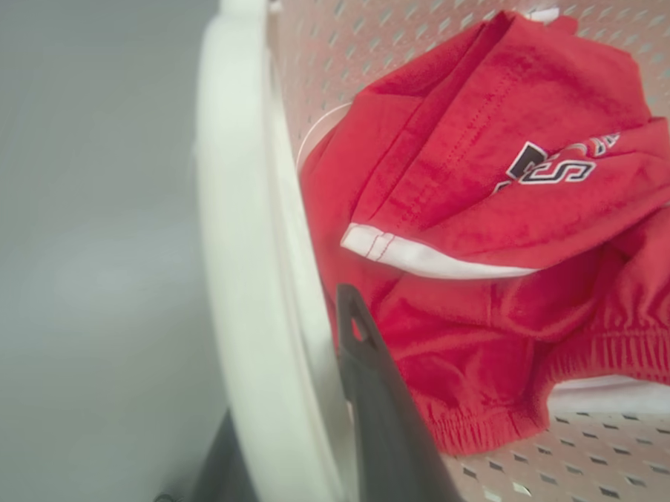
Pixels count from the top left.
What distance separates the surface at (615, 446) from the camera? 16.0cm
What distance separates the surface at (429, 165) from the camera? 17.3cm
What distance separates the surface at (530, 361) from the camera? 16.9cm
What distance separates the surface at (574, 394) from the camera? 17.5cm
